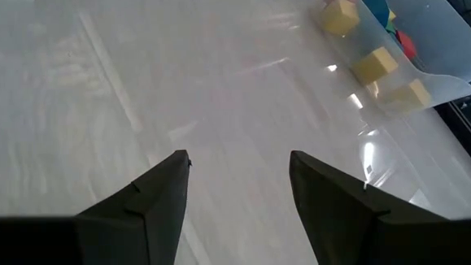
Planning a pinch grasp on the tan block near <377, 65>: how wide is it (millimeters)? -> 29 mm.
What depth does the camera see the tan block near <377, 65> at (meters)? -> 0.302 m.
